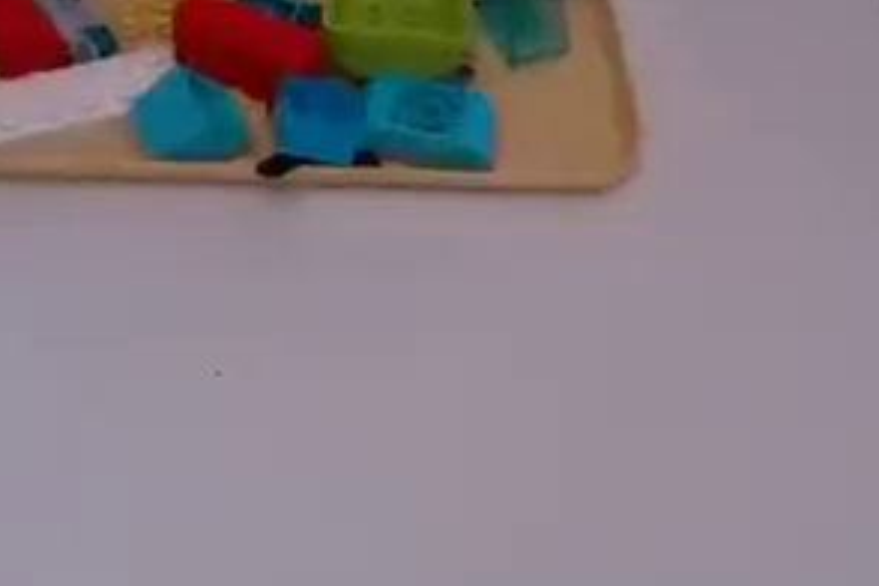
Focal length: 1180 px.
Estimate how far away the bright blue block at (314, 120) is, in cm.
48.5
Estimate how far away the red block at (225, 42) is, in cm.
50.9
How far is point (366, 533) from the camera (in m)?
0.411
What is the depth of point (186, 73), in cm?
48.7
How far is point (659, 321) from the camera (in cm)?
49.0
